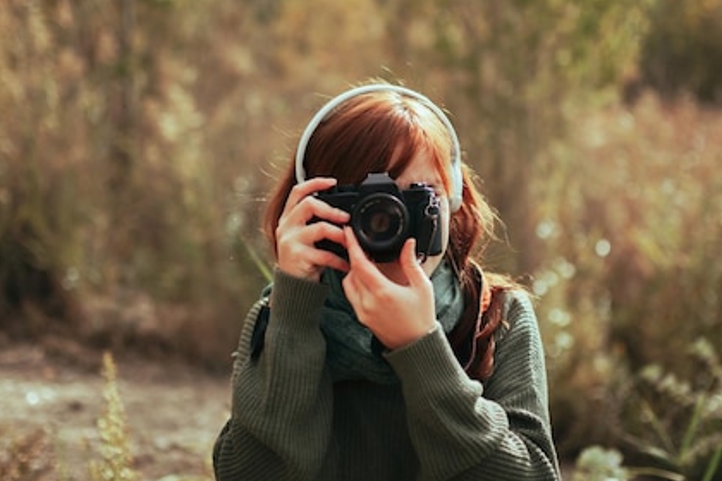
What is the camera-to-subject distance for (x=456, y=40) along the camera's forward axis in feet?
16.8

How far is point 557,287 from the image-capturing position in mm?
3521

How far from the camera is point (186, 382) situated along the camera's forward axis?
4.08 metres

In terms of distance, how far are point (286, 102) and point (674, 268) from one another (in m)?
3.04

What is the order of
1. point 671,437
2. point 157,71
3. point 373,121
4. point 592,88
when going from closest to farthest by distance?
point 373,121, point 671,437, point 592,88, point 157,71

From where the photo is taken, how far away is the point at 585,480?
87.0 inches

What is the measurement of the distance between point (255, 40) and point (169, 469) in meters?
5.50

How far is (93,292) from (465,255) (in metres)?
3.28

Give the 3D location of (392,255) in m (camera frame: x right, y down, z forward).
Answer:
(0.05, 0.02, 1.30)

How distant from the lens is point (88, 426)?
336cm

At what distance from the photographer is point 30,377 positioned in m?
3.88

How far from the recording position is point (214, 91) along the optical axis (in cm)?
710

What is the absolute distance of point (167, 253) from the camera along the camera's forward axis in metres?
4.75

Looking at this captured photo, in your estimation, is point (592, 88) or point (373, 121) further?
point (592, 88)

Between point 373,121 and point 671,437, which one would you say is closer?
point 373,121

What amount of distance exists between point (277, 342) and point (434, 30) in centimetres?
420

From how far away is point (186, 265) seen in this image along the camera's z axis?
4450mm

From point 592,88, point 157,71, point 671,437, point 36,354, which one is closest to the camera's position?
point 671,437

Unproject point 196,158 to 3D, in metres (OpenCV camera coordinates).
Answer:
(-0.77, -0.38, 4.31)

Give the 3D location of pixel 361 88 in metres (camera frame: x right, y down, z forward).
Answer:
(0.00, -0.24, 1.42)

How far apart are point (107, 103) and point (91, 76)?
220 mm

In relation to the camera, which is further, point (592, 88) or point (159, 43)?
point (159, 43)

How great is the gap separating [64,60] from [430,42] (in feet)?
7.01
